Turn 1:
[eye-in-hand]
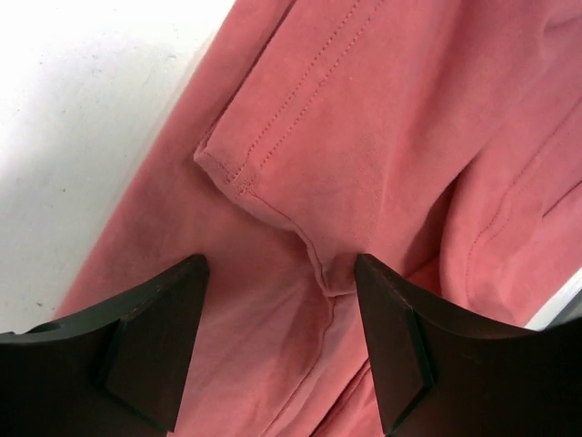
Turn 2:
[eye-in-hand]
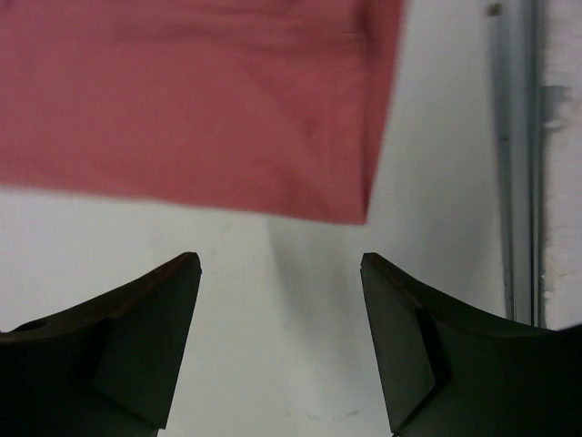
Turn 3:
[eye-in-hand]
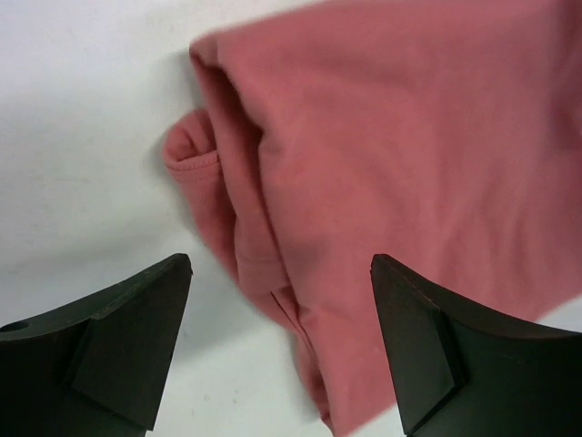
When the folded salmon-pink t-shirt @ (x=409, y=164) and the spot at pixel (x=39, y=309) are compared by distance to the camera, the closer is the spot at pixel (x=39, y=309).
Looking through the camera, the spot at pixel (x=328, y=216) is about 19.7 cm away.
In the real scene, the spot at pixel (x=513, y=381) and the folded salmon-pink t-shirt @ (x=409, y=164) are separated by 17.8 cm, point to point.
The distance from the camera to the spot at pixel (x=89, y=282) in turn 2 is 26.7 cm.
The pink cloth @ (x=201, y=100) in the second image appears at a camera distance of 20.0 cm.
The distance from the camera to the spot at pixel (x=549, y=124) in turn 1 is 16.4 cm.
